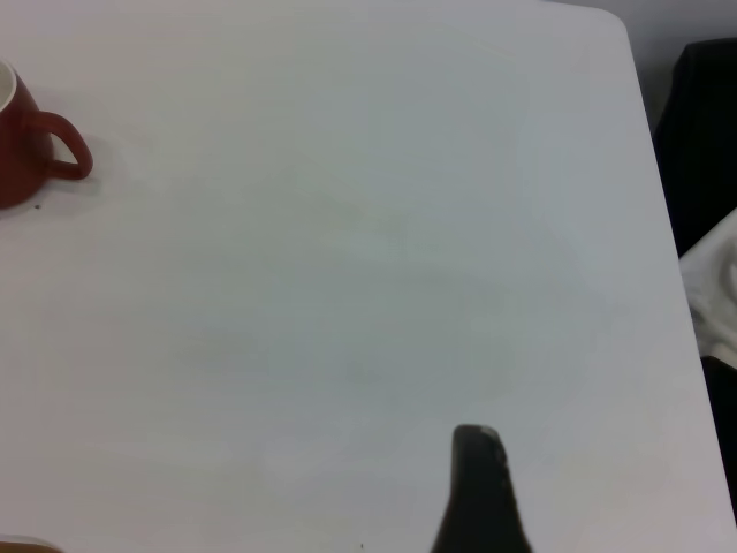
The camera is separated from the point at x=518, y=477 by 0.456 m.
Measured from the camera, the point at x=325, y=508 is 0.434 m away.
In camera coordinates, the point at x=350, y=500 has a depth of 0.438 m.
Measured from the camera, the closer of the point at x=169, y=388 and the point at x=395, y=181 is the point at x=169, y=388.
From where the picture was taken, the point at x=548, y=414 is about 0.480 m away.
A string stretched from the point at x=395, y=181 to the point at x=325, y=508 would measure 0.265 m.
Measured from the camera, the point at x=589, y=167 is 0.597 m away.
